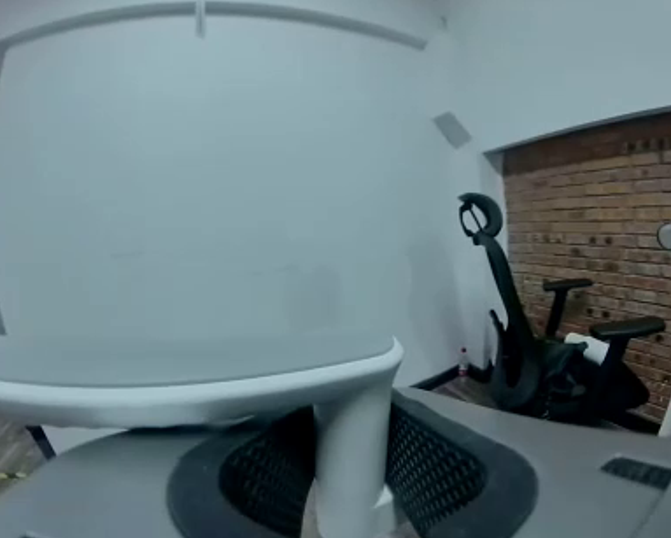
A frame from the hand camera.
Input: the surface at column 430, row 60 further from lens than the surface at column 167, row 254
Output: Yes
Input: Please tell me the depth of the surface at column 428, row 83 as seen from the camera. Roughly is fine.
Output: 1296 mm
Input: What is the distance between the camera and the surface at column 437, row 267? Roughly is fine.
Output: 1402 mm
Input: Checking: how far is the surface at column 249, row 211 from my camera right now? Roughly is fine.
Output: 1037 mm
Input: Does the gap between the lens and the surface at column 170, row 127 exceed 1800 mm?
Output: No
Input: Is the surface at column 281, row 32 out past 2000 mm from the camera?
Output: No
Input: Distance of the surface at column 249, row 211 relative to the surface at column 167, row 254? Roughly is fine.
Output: 370 mm
